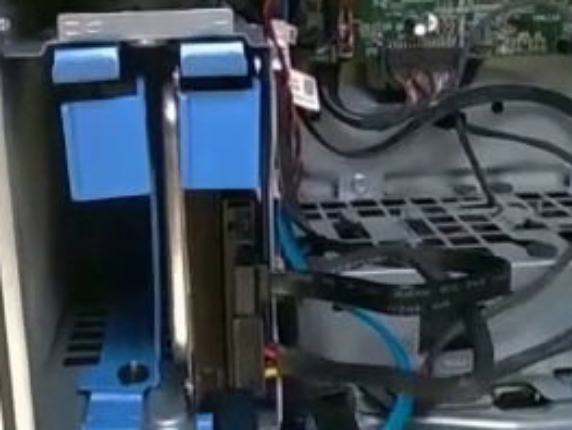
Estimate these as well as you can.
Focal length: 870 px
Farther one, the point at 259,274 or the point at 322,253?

The point at 322,253

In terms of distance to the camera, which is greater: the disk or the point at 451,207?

The point at 451,207

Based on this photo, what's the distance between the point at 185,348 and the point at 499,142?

Roughly 20.3 cm

